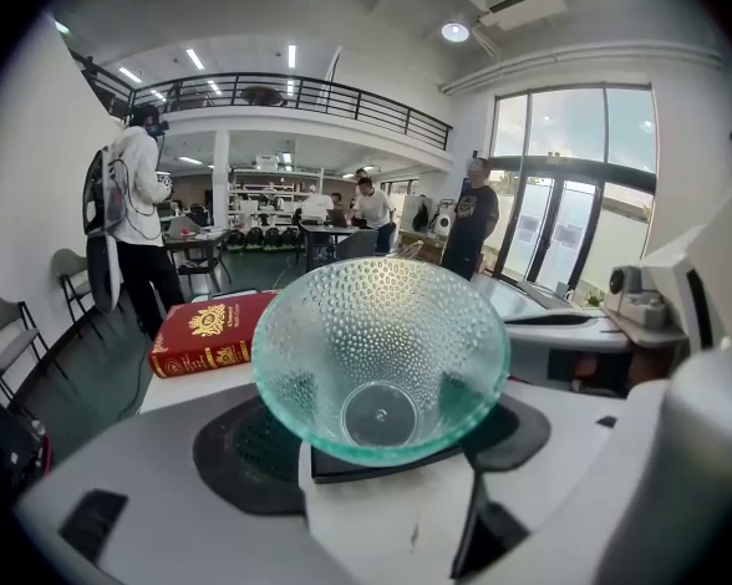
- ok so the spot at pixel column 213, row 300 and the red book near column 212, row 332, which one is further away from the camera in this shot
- Between the spot at pixel column 213, row 300 and the red book near column 212, row 332, the one lying at greater depth is the spot at pixel column 213, row 300.
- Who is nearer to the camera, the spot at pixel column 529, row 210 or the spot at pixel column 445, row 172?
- Comparing the spot at pixel column 529, row 210 and the spot at pixel column 445, row 172, the smaller distance from the camera belongs to the spot at pixel column 529, row 210.
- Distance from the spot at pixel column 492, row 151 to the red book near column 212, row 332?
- From the red book near column 212, row 332 to the spot at pixel column 492, row 151 it is 537 cm.
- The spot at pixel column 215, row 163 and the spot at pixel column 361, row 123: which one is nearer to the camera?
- Weighing the spot at pixel column 215, row 163 against the spot at pixel column 361, row 123 for camera distance, the nearer is the spot at pixel column 215, row 163.
